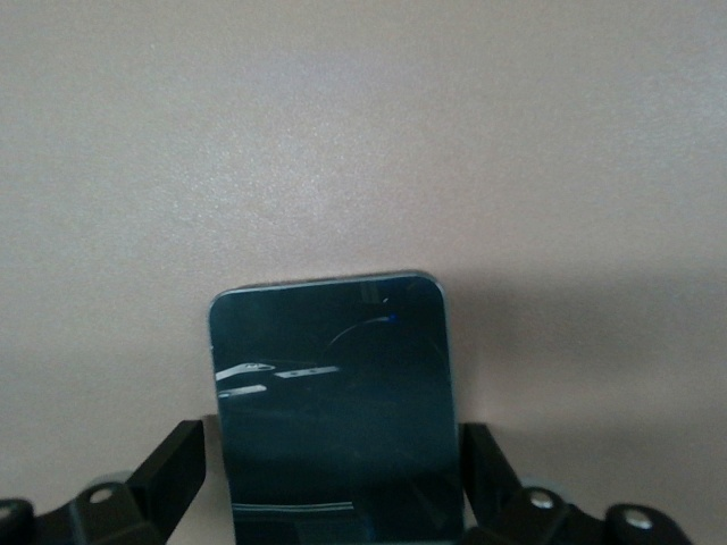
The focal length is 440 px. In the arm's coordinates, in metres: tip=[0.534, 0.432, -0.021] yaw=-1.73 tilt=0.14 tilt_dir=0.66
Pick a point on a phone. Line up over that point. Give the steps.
Phone: at (337, 403)
Spot straight below the gripper: (337, 434)
Error right in the image ≈ 0.006 m
Error up in the image ≈ 0.021 m
Image right, in the arm's axes = (cos(yaw), sin(yaw)) = (cos(-1.73), sin(-1.73)) = (-0.159, -0.987)
Image up, in the arm's axes = (-sin(yaw), cos(yaw)) = (0.987, -0.159)
Move = error right × image right + error up × image up = 0.006 × (-0.159, -0.987) + 0.021 × (0.987, -0.159) = (0.020, -0.009) m
Goal = tip + move = (0.534, 0.432) + (0.020, -0.009) = (0.554, 0.423) m
Length of the move = √(0.020² + (-0.009)²) = 0.022 m
Lined up before moving (within 0.02 m)? 0.022 ≥ 0.02, so no
